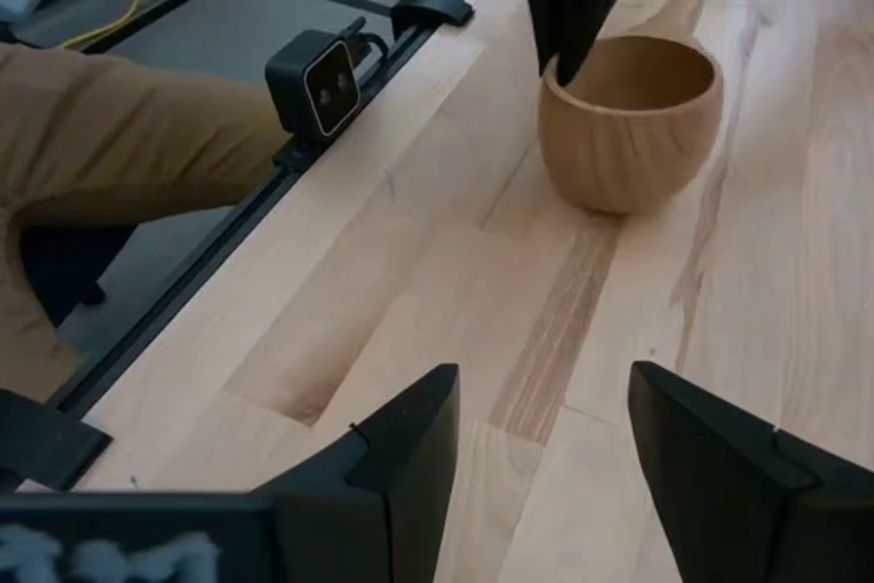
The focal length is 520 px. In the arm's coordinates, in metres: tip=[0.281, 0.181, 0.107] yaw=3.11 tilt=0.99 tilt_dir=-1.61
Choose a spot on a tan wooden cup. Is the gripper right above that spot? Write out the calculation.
Tan wooden cup: at (630, 120)
Going straight down, the gripper lands at: (517, 519)
Gap right in the image ≈ 0.056 m
Gap up in the image ≈ 0.166 m
Image right, in the arm's axes = (cos(yaw), sin(yaw)) = (cos(3.11), sin(3.11)) = (-1.000, 0.032)
Image up, in the arm's axes = (-sin(yaw), cos(yaw)) = (-0.032, -1.000)
Move = gap right × image right + gap up × image up = 0.056 × (-1.000, 0.032) + 0.166 × (-0.032, -1.000) = (-0.061, -0.164) m
Goal = tip + move = (0.281, 0.181) + (-0.061, -0.164) = (0.220, 0.017) m
Distance to move = √((-0.061)² + (-0.164)²) = 0.175 m
Lined up (within 0.02 m)? 0.175 ≥ 0.02, so no
